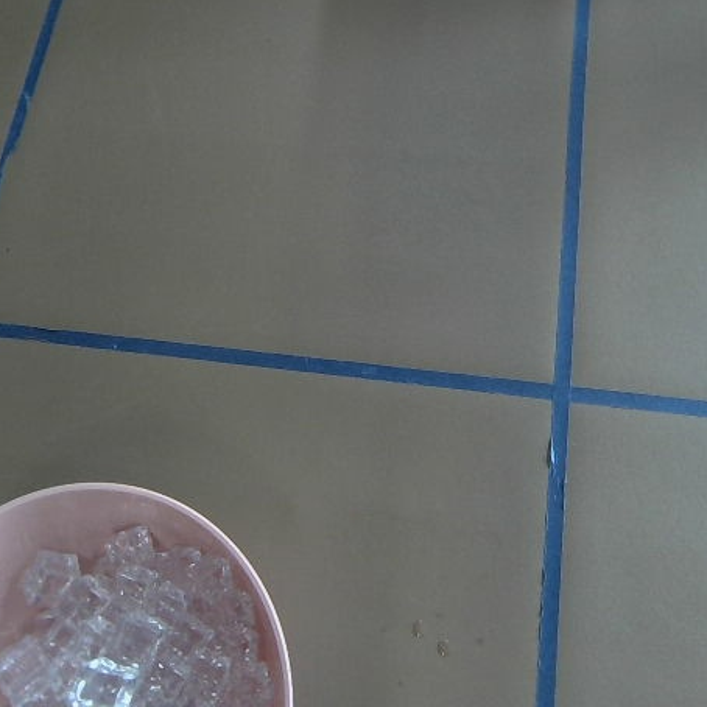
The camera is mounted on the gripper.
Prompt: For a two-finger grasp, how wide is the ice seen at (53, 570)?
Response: 0.022m.

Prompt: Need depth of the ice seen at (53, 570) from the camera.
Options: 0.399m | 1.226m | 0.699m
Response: 0.399m

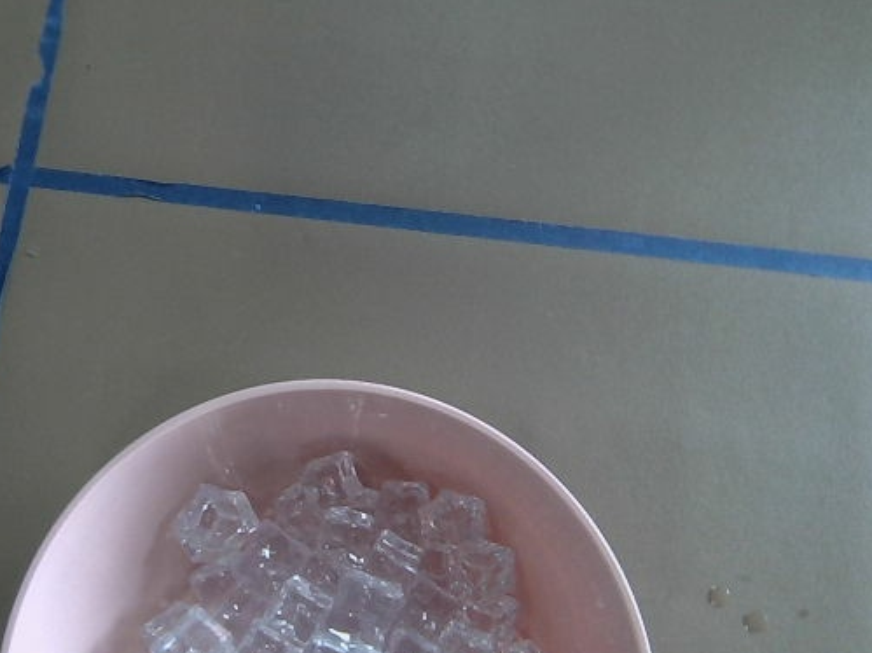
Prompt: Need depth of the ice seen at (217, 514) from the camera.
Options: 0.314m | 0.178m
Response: 0.314m

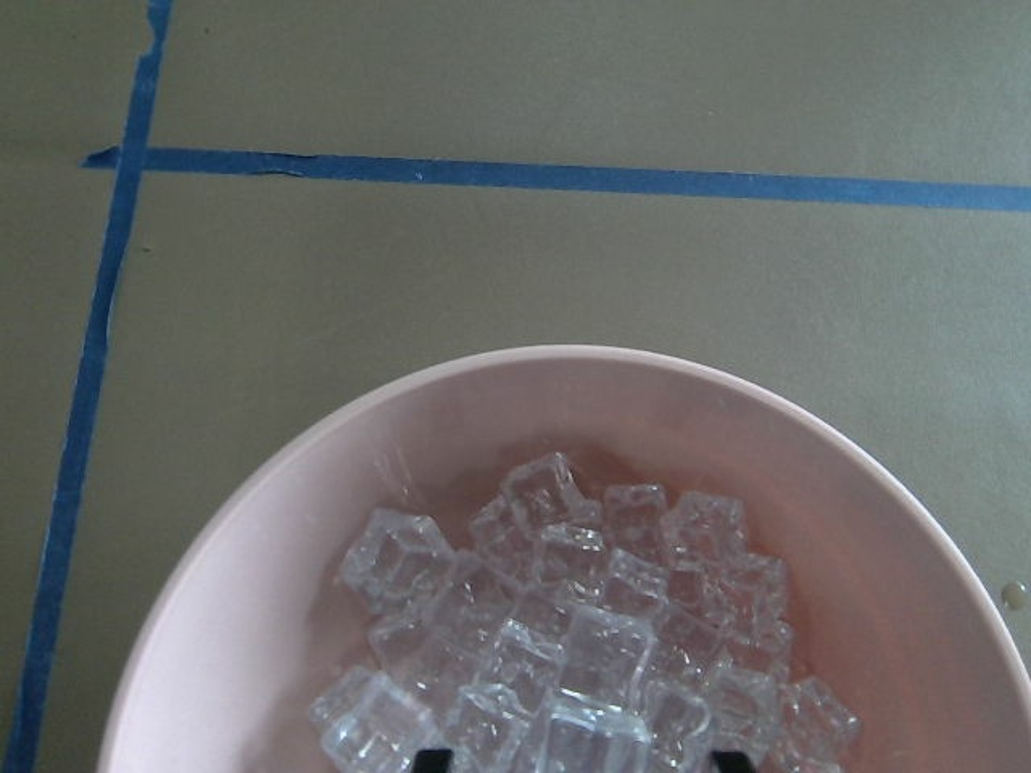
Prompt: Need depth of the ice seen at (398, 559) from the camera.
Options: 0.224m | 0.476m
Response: 0.224m

